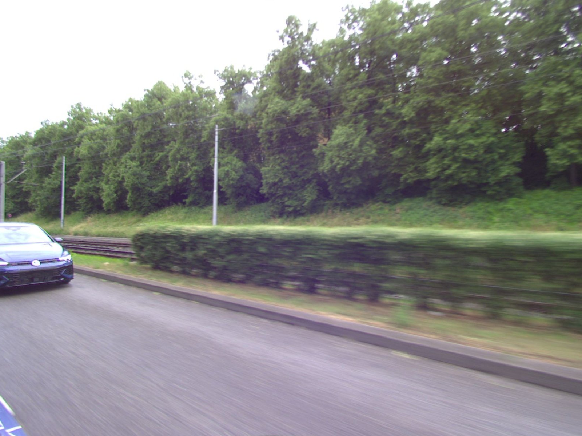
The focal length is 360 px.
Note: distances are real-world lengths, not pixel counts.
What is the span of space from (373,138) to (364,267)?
2360cm

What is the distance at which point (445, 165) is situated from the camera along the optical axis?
81.6 ft

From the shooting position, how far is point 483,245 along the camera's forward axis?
5016mm

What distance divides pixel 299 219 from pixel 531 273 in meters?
26.3

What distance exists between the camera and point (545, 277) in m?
4.85

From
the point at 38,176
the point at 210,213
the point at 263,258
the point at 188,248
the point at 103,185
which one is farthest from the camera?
the point at 38,176

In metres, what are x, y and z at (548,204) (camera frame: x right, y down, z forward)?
(15.58, -0.82, 22.86)

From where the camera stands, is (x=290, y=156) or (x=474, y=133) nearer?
(x=474, y=133)

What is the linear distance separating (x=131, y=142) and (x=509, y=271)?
167ft

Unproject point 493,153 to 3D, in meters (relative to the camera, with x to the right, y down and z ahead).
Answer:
(13.19, -4.14, 24.49)

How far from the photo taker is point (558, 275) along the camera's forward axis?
16.3 feet

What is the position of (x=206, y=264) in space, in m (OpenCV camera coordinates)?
(-2.10, 1.13, 8.93)

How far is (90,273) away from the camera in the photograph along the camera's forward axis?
926 centimetres

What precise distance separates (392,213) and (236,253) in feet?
69.8

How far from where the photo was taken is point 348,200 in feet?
98.7

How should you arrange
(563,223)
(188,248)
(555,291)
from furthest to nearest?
1. (563,223)
2. (188,248)
3. (555,291)

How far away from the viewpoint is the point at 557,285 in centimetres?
465

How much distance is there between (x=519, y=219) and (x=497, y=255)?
2057 centimetres

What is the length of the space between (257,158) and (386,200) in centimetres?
2295

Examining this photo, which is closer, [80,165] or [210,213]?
[210,213]

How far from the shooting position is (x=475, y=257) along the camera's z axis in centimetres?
512

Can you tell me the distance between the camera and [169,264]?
9634mm
